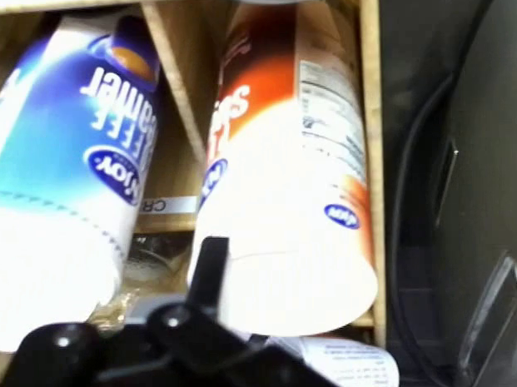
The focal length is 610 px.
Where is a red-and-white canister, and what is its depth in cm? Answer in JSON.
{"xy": [290, 231], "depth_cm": 22.3}
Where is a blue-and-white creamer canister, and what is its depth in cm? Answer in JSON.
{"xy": [43, 173], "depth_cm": 23.6}
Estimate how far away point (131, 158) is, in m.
0.27
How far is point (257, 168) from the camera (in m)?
0.24
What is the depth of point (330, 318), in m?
0.24
